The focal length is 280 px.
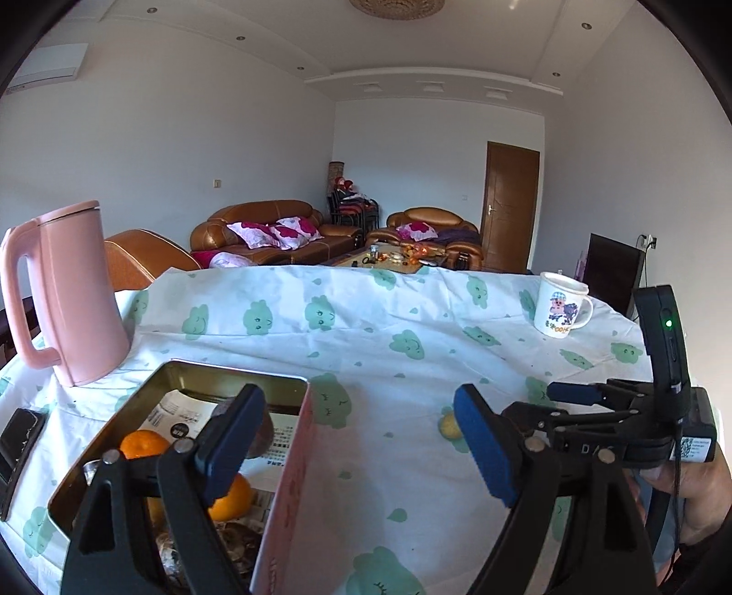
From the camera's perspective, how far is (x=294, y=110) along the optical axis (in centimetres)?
314.3

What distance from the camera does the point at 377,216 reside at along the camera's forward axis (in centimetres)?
439.3

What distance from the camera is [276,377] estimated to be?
21.9cm

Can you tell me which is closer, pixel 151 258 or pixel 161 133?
pixel 151 258

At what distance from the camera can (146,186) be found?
5.565 ft

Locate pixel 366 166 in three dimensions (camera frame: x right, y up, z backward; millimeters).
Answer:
(135, 2453, -4228)

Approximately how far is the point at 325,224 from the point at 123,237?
3.16m

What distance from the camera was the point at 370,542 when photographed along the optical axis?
0.435 feet

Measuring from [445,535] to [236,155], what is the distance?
11.046 ft

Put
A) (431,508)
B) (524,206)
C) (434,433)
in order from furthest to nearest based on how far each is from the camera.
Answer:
(524,206), (434,433), (431,508)

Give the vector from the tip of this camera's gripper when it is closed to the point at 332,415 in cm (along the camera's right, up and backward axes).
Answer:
(-2.3, -5.8, -11.1)

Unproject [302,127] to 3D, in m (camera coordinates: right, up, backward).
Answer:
(-0.819, 2.748, -3.415)

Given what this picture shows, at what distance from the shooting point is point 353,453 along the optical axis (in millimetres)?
204

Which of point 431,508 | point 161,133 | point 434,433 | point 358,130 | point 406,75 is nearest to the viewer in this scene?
point 431,508

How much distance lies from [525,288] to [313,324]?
425 mm

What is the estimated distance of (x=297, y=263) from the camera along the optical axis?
2.46m

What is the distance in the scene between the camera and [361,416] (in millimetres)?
242

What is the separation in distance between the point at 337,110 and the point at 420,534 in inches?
212.86

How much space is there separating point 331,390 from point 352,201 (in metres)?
4.15

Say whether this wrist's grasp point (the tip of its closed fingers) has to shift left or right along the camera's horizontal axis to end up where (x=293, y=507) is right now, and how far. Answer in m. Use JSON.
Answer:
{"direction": "left", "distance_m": 0.041}

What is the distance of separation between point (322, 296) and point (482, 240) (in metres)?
4.25

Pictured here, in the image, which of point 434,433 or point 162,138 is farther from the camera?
point 162,138

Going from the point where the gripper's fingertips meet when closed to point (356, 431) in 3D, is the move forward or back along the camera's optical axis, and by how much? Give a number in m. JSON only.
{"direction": "forward", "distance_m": 0.095}

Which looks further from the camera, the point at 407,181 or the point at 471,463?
the point at 407,181

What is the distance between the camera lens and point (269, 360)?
307 millimetres

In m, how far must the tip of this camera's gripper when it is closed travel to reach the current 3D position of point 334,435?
0.12

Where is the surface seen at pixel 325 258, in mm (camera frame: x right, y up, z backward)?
(-340, 571, -2868)
